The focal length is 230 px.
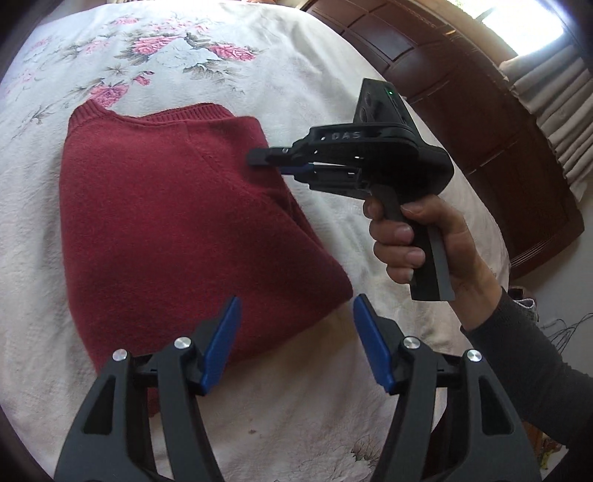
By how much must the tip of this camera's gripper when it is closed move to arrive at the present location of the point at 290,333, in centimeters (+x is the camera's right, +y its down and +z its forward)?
(-0.7, 4.4, 6.0)

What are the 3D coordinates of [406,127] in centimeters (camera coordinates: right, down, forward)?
(7.7, -8.2, 13.3)

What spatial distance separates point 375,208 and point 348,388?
0.184m

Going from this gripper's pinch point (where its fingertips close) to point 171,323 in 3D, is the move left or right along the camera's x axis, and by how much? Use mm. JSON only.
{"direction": "left", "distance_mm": 91}

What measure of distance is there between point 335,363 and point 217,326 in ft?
0.530

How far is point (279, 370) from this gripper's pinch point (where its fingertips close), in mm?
91

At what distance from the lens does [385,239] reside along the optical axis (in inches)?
6.99

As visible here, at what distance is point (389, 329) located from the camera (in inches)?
3.61

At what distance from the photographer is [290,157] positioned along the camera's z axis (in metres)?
0.175

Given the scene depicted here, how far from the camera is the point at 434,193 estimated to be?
0.566ft

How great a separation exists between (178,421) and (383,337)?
0.083 metres

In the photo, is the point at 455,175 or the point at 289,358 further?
the point at 455,175

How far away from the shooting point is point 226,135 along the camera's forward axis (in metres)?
0.212

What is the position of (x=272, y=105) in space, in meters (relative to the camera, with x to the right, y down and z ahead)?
(-0.044, -0.241, 0.341)

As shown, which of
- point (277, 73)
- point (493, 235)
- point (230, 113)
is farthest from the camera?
point (493, 235)

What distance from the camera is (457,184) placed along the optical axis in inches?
18.26

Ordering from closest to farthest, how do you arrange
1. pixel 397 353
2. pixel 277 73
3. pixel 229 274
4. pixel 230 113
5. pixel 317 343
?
pixel 397 353 → pixel 229 274 → pixel 317 343 → pixel 230 113 → pixel 277 73

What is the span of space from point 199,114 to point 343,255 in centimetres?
26.2

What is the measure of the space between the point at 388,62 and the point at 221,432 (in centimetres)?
117.3

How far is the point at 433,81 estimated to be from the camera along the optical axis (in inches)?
23.65

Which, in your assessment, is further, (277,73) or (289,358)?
(277,73)

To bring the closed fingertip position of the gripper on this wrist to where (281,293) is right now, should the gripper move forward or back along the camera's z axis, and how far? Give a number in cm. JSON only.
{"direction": "forward", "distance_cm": 6.0}

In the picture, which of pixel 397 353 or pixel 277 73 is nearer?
pixel 397 353

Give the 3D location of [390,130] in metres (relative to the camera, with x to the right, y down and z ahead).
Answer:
(0.063, -0.077, 0.133)

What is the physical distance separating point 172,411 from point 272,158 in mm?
183

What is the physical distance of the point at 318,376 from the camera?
0.193 metres

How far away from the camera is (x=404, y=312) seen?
0.963 feet
